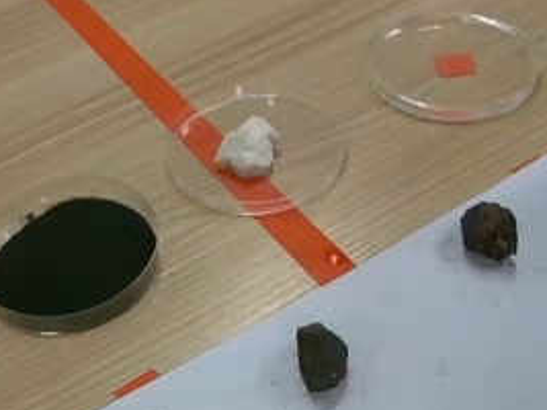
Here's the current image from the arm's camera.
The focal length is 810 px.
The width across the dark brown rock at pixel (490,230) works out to 2.3 cm.
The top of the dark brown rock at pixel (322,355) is 1.9 cm above the table.
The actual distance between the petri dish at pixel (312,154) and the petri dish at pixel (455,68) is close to 10.3 cm.
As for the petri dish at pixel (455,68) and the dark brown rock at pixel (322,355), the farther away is the petri dish.
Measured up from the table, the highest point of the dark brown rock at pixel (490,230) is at 2.1 cm.
